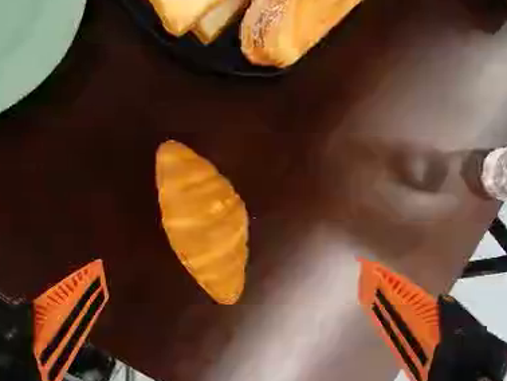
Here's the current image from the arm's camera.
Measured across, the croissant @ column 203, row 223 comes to 2.6 in.
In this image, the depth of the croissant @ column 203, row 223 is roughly 9.5 in.
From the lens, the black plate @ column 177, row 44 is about 10.3 in away.
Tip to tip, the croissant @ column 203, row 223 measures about 5.1 in.
